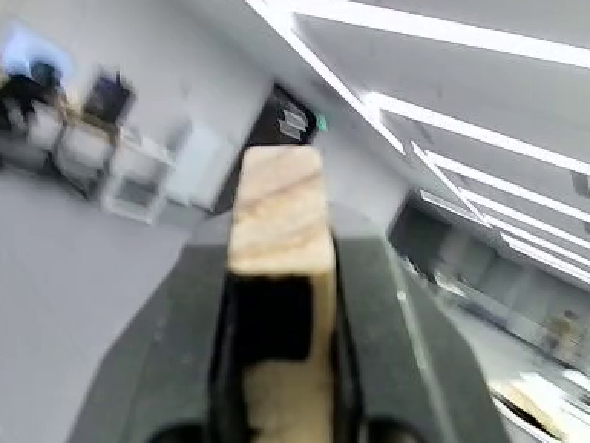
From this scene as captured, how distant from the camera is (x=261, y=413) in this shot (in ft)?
0.243

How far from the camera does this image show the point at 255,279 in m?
0.065

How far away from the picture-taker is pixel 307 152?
0.090m

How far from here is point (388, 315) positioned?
0.201ft

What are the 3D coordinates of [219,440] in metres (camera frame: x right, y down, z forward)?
(-0.009, 0.027, 0.058)

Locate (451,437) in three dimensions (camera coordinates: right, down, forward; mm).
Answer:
(16, 22, 51)

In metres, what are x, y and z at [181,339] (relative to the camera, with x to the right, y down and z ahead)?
(-0.015, 0.015, 0.060)

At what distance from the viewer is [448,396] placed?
0.054m

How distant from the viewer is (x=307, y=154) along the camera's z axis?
0.090 meters

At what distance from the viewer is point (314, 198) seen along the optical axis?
0.254 feet

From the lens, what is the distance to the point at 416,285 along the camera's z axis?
6.7 centimetres

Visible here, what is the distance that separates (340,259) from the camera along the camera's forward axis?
2.70 inches
